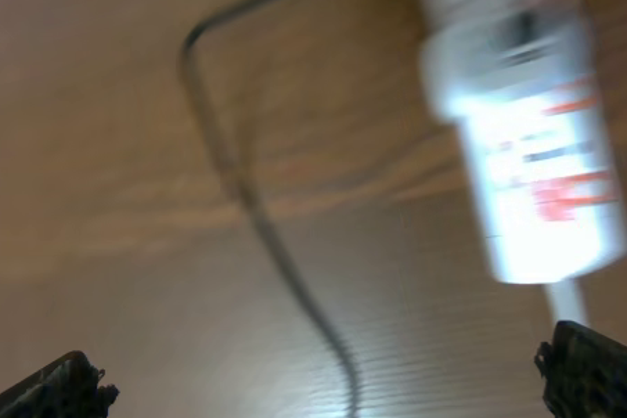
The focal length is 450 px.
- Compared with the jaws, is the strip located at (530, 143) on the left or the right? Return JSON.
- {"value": "right"}
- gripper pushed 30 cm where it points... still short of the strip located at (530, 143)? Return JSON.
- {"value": false}
